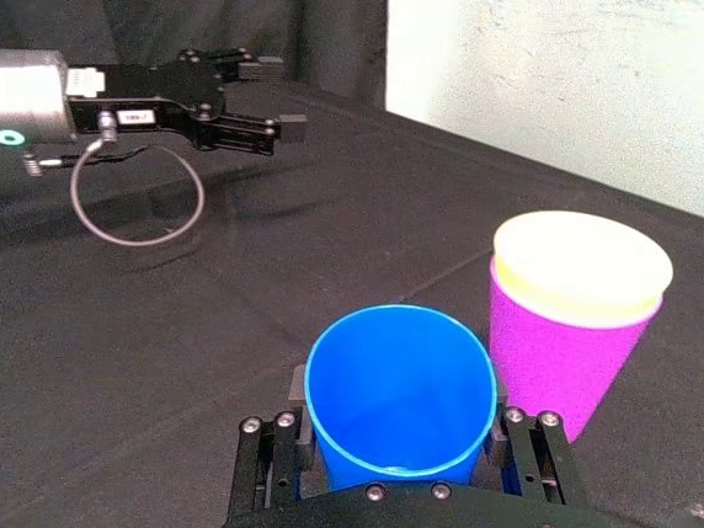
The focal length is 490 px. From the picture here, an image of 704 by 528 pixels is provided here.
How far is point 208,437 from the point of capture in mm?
225

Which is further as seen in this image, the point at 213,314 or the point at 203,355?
the point at 213,314

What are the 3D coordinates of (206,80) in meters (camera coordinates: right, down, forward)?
(-0.101, -0.127, 0.342)

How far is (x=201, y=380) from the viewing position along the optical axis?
25.6 cm

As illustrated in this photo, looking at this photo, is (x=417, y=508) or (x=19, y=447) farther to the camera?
(x=19, y=447)

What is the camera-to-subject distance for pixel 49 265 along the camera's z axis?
1.169 feet

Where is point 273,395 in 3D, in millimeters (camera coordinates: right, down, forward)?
(-40, 67, 246)

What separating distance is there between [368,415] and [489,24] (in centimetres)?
79.8

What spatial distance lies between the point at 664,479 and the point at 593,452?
28 millimetres

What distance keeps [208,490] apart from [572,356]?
15.6 centimetres

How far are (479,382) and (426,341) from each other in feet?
0.08

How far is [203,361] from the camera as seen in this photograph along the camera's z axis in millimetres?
268

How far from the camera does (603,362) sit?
0.564 ft

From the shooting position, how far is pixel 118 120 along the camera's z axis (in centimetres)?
32.1

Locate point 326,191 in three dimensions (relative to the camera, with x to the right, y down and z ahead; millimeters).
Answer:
(-23, -67, 454)

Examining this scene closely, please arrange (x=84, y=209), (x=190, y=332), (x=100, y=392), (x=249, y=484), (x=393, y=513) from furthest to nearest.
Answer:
(x=84, y=209)
(x=190, y=332)
(x=100, y=392)
(x=249, y=484)
(x=393, y=513)

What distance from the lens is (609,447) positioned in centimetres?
21.3

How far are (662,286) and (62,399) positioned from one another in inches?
10.81

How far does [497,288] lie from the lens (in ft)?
0.60

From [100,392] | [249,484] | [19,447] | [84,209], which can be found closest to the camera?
[249,484]

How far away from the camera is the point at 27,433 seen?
230 mm

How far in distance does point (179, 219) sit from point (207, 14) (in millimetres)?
467

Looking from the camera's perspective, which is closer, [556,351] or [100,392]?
[556,351]
